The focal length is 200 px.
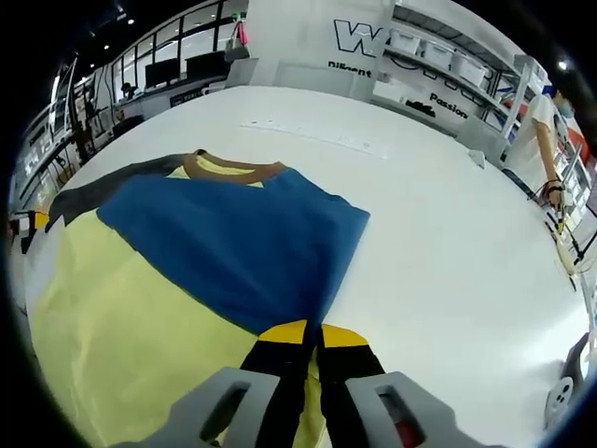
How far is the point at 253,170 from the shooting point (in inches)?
8.61

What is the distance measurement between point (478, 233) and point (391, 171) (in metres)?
0.17

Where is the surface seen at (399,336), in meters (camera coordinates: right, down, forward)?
(0.066, 0.076, 0.119)

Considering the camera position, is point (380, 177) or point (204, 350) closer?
point (204, 350)

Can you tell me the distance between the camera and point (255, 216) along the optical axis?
165 mm

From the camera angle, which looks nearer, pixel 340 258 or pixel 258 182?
pixel 340 258

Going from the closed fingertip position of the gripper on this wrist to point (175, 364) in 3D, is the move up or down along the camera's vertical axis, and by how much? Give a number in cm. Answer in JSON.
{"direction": "down", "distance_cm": 3.0}

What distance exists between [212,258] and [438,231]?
0.24 meters

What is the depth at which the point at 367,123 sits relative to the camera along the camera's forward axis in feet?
1.46

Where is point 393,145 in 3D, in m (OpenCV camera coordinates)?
(0.177, -0.188, 0.363)

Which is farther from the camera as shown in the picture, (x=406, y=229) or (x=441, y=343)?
(x=406, y=229)

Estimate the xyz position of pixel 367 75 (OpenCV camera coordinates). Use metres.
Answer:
(0.689, -1.883, 1.703)

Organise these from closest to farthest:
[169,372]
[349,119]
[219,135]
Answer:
[169,372] < [219,135] < [349,119]

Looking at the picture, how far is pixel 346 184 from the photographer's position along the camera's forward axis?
0.23 metres

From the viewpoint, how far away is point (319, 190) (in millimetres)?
208

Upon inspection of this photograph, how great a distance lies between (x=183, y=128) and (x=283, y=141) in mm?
260

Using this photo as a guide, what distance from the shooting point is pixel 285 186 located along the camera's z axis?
0.664 feet

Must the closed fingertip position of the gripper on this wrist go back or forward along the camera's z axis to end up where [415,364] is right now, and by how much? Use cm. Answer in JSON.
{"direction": "back", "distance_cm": 2.3}

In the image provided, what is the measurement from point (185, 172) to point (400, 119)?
72.4 cm

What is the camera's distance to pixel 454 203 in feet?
0.83

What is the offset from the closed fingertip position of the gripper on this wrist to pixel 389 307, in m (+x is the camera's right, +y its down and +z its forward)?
(0.050, 0.001, 0.007)

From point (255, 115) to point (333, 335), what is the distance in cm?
46.7

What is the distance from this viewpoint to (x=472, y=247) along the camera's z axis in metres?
0.19

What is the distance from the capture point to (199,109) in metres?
0.44

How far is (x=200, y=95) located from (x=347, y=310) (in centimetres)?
249.0

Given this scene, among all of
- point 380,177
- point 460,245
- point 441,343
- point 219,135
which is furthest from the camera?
point 219,135

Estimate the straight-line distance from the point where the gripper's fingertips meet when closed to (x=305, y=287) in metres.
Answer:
0.02
